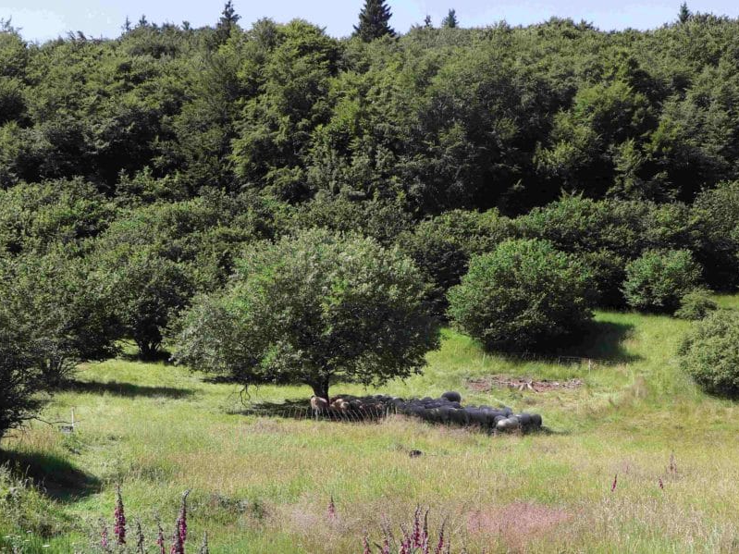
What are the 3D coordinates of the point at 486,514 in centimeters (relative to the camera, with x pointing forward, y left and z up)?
(843, -150, -304)

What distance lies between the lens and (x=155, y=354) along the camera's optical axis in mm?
40580

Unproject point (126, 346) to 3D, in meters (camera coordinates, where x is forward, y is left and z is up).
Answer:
(43.32, 15.82, -4.51)

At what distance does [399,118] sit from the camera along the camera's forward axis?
2594 inches

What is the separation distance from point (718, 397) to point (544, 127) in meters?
39.8

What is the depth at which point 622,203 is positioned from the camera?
2125 inches

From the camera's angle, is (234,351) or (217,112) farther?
(217,112)

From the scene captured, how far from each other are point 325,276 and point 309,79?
5062 centimetres

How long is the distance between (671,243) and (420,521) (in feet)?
166

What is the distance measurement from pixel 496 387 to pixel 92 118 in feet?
179

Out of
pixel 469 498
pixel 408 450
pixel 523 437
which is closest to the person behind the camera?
pixel 469 498

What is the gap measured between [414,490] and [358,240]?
1944 centimetres

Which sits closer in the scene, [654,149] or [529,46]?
[654,149]

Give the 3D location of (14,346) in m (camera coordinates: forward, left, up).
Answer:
(13.19, 7.01, -1.37)

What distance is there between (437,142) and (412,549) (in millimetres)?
61777

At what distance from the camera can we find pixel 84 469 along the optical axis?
12.5 metres

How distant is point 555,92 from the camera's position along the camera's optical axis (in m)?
66.7

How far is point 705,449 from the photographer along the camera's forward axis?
2086cm

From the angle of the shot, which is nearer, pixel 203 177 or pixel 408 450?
pixel 408 450

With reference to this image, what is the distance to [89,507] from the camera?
9895 millimetres

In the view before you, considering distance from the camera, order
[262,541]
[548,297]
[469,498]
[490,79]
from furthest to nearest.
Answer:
[490,79], [548,297], [469,498], [262,541]

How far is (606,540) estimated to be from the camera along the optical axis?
7.38 m

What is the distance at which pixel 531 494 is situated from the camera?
1029cm
